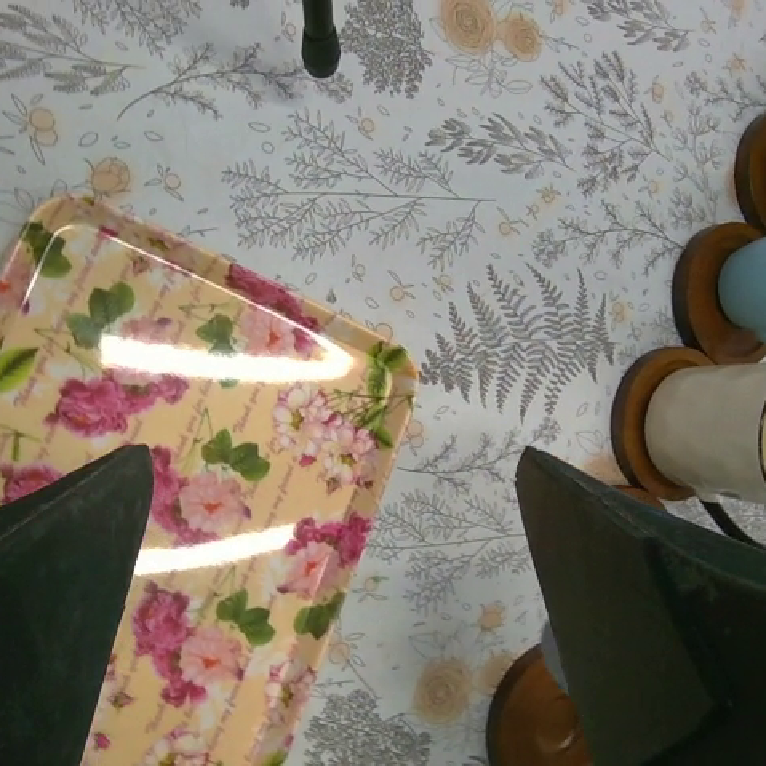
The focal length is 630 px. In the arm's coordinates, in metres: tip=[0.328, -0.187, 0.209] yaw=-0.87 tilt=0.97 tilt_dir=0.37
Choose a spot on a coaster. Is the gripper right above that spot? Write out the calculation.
Coaster: pixel (707, 330)
Spot straight below the gripper: (185, 431)
Error right in the picture ≈ 0.367 m
Error up in the picture ≈ 0.067 m
Picture right, in the arm's axes = (cos(yaw), sin(yaw)) = (cos(-0.87), sin(-0.87)) = (0.645, -0.764)
Picture up, in the arm's axes = (-sin(yaw), cos(yaw)) = (0.764, 0.645)
Move = error right · picture right + error up · picture up = 0.367 · (0.645, -0.764) + 0.067 · (0.764, 0.645) = (0.288, -0.237) m
New position = tip + move = (0.328, -0.187) + (0.288, -0.237) = (0.616, -0.424) m
Distance to move = √(0.288² + (-0.237)²) = 0.373 m
Lined up (within 0.02 m)? 0.373 ≥ 0.02, so no
